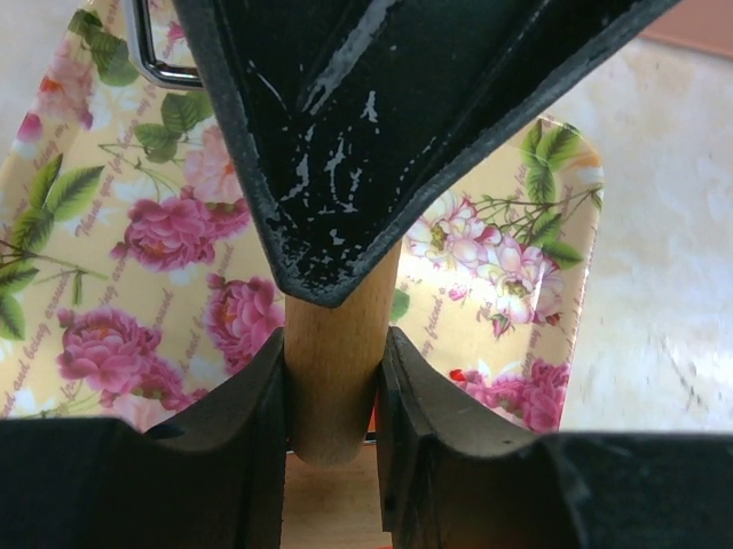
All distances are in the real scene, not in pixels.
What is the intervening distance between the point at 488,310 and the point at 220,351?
104 millimetres

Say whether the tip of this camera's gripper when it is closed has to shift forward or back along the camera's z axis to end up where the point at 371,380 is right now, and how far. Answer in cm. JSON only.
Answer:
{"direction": "back", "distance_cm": 3.3}

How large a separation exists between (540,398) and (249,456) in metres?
0.151

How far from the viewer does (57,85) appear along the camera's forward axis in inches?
6.99

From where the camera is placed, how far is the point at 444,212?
20.2 cm

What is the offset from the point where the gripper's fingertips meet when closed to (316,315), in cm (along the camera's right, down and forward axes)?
(-0.2, -1.1, -4.6)

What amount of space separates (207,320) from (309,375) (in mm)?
81

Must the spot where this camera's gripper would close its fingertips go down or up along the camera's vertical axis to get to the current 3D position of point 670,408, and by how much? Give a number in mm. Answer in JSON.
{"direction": "down", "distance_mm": 36}

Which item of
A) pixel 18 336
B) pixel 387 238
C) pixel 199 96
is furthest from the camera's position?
pixel 199 96

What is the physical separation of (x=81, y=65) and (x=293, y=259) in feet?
0.550

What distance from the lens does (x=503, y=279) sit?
7.99 inches

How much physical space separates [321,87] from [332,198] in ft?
0.054

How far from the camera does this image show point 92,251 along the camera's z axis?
0.575 ft

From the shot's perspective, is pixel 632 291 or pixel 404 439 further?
pixel 632 291

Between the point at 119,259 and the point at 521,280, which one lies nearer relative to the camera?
the point at 119,259

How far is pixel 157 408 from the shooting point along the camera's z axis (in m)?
0.169

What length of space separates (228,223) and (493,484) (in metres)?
0.159

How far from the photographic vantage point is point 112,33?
19.2 centimetres

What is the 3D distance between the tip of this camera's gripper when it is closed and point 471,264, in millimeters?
76

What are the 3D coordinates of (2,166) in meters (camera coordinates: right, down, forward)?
(-0.133, -0.040, 0.172)

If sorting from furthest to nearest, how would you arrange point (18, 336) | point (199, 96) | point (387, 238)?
point (199, 96) → point (18, 336) → point (387, 238)

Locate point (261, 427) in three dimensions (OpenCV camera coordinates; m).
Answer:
(-0.017, 0.024, 0.078)

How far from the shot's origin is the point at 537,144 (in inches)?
8.35

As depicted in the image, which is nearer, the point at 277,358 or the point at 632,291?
the point at 277,358

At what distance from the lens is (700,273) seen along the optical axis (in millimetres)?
223

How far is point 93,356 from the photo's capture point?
169 millimetres

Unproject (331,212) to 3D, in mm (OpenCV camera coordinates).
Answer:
(-5, -9, 73)
